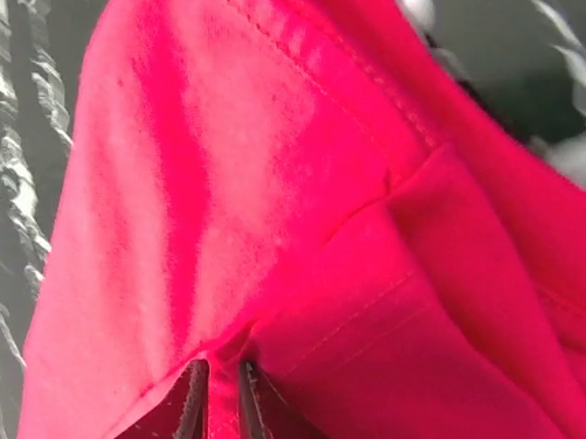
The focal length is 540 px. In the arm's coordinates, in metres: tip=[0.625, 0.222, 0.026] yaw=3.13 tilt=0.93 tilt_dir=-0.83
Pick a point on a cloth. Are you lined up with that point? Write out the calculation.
Cloth: at (292, 200)
Spot straight below the gripper: (245, 361)
Offset right in the image ≈ 0.024 m
Offset up in the image ≈ 0.047 m
Image right, in the arm's axes = (cos(yaw), sin(yaw)) = (cos(3.13), sin(3.13)) = (-1.000, 0.012)
Image up, in the arm's axes = (-sin(yaw), cos(yaw)) = (-0.012, -1.000)
Move = offset right · image right + offset up · image up = 0.024 · (-1.000, 0.012) + 0.047 · (-0.012, -1.000) = (-0.025, -0.047) m
New position = tip + move = (0.625, 0.222) + (-0.025, -0.047) = (0.600, 0.175) m
Distance to move = √((-0.025)² + (-0.047)²) = 0.053 m
Lined up (within 0.02 m)? 0.053 ≥ 0.02, so no
